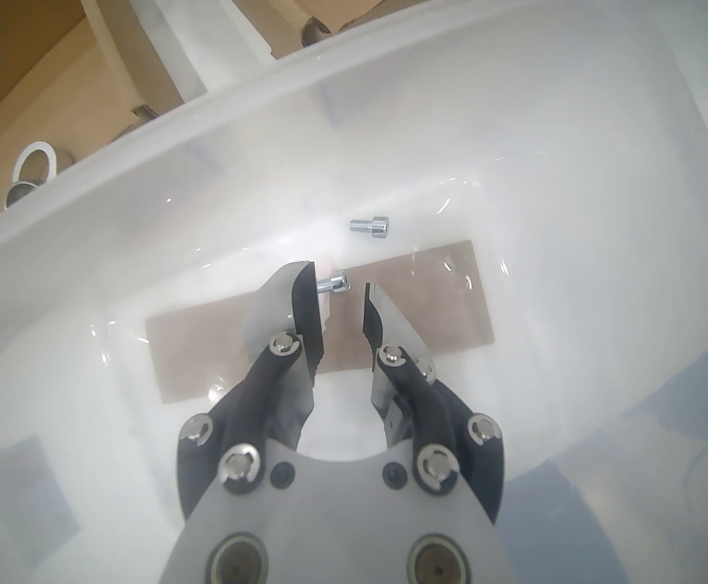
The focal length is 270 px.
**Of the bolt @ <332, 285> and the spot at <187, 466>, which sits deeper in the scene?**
The bolt @ <332, 285>

